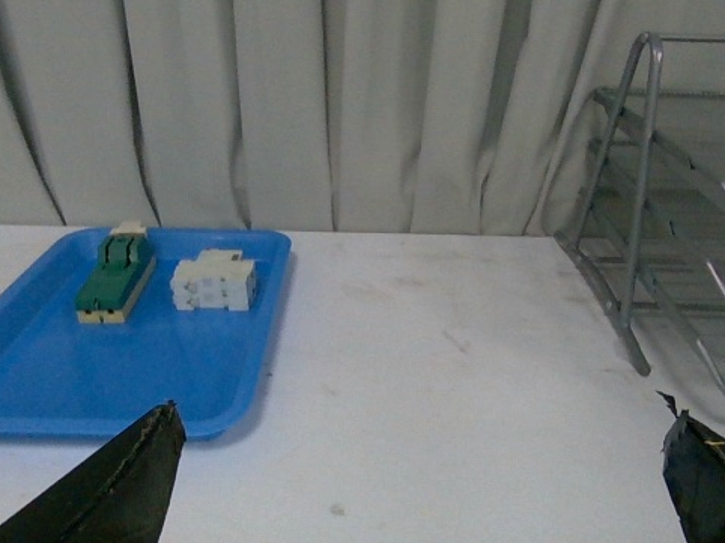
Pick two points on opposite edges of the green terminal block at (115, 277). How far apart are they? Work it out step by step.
Real size ≈ 5.3 cm
Opposite edges: (95, 268), (142, 290)
Size in the image = √((142 − 95)² + (290 − 268)²) = 52 px
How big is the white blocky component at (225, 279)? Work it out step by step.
Real size ≈ 8.1 cm
Opposite edges: (172, 279), (256, 279)
Size in the image = 256 − 172 = 84 px
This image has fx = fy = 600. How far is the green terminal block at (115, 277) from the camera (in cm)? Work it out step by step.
Distance = focal length × real size / size in the image = 600 × 5.3 / 52 = 61.2 cm
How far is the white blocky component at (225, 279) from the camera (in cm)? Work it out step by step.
Distance = focal length × real size / size in the image = 600 × 8.1 / 84 = 57.9 cm
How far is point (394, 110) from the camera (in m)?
0.67
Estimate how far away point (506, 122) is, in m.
0.67
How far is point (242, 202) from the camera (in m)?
0.74
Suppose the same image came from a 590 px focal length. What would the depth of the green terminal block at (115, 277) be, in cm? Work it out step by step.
Distance = focal length × real size / size in the image = 590 × 5.3 / 52 = 60.1 cm
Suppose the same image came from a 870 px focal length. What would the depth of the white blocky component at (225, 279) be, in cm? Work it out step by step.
Distance = focal length × real size / size in the image = 870 × 8.1 / 84 = 83.9 cm
